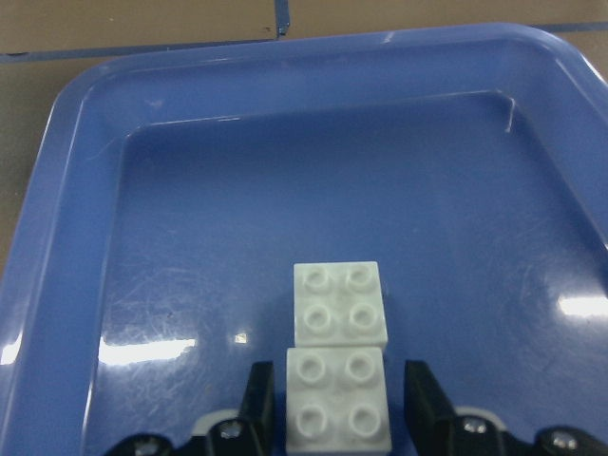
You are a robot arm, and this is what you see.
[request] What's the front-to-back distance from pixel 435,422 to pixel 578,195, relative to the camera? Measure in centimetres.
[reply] Roughly 8.6 centimetres.
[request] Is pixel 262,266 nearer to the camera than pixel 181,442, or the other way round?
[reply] Pixel 181,442.
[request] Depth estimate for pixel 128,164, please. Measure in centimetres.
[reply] Roughly 22.6 centimetres.
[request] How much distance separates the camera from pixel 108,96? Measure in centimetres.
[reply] Roughly 22.3 centimetres.
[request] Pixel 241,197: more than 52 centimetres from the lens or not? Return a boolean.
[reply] False
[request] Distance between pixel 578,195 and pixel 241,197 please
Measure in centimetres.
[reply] Roughly 15.9 centimetres.
